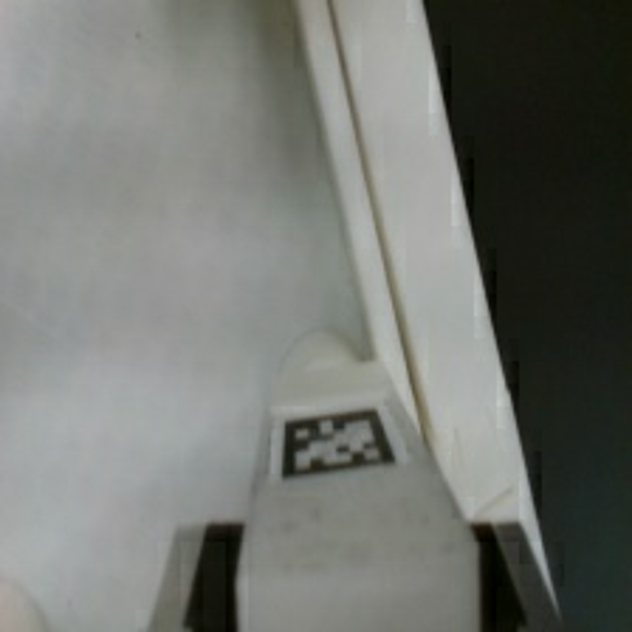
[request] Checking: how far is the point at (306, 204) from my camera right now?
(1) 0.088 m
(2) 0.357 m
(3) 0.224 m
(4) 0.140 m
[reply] 4
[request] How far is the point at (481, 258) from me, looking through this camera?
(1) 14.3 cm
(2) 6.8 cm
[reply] 1
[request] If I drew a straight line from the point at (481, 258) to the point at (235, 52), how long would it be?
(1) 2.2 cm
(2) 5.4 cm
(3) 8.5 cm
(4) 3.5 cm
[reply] 3
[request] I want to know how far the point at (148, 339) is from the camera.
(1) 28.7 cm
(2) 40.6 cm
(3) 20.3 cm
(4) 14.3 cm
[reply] 4
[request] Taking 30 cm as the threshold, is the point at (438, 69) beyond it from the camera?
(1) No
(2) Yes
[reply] 1
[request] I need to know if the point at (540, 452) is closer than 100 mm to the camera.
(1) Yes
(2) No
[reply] 2
